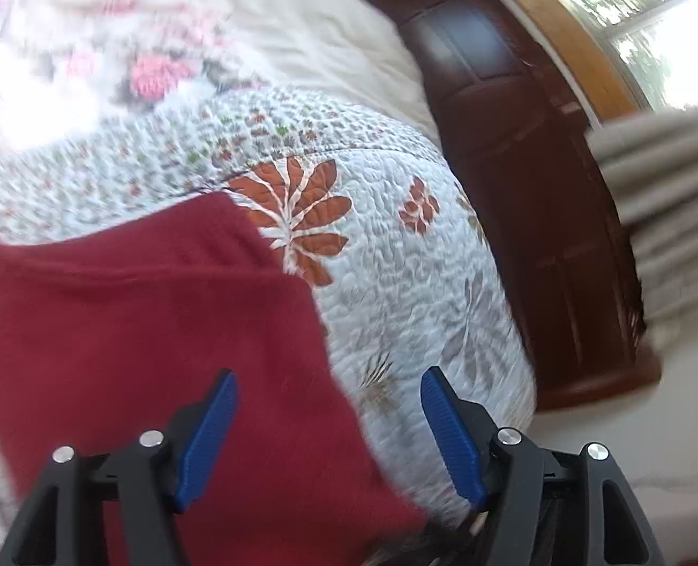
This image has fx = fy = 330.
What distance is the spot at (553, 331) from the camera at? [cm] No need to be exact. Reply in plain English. In this image, the depth of the spot at (553, 331) is roughly 81 centimetres.
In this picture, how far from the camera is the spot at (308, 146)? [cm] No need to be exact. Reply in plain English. From the viewpoint of this photo, the spot at (308, 146) is 35 centimetres away.
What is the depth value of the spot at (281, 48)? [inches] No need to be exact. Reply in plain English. Seen from the camera, the spot at (281, 48) lies at a depth of 22 inches.
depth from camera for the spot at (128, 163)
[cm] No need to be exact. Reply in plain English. The spot at (128, 163) lies at roughly 27 centimetres from the camera.
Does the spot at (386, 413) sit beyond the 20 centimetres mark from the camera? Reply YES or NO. YES
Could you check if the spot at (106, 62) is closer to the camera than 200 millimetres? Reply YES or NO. NO
